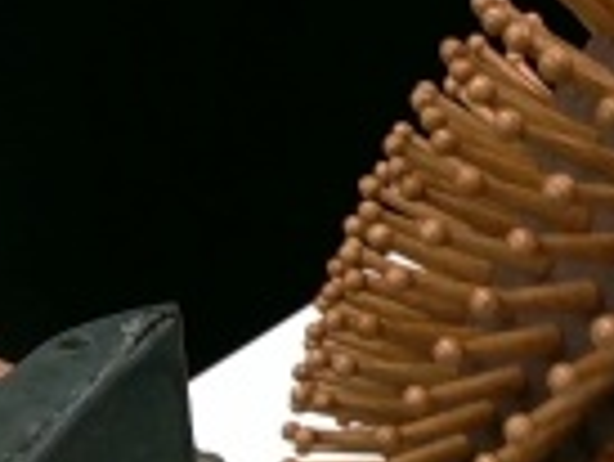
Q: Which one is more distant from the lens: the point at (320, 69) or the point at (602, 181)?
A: the point at (320, 69)
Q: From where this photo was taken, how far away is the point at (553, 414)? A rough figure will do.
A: approx. 0.1 m
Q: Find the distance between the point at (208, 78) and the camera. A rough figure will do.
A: approx. 1.4 m
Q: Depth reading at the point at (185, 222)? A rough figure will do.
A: approx. 1.4 m
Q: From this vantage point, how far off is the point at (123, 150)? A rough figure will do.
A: approx. 1.3 m
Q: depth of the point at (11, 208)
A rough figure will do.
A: approx. 1.3 m
